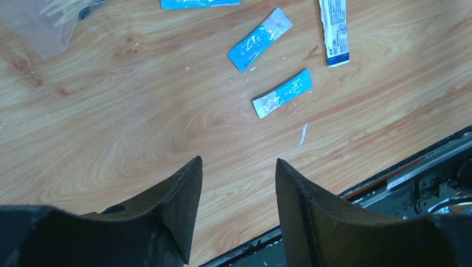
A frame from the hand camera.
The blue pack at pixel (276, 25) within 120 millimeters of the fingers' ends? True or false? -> false
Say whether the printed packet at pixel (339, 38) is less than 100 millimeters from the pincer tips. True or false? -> false
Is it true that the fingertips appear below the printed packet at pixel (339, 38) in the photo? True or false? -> true
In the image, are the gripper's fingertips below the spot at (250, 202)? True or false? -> false
